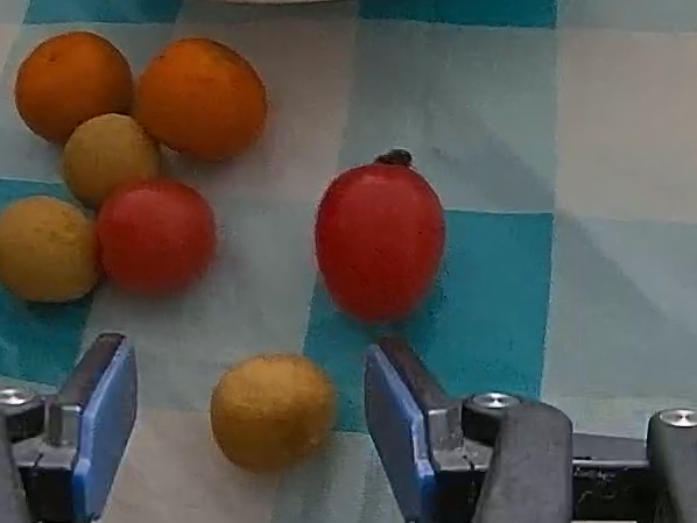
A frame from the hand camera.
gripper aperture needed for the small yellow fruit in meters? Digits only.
0.027
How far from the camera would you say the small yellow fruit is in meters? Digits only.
0.174
